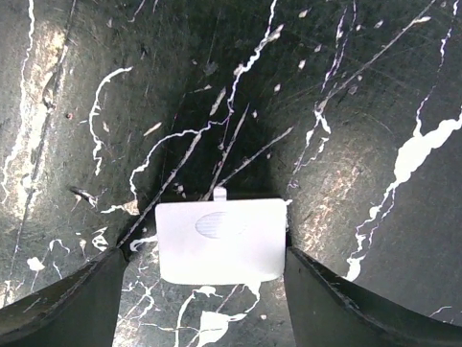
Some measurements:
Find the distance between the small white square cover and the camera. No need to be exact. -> approximately 6in
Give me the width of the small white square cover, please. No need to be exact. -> approximately 2in
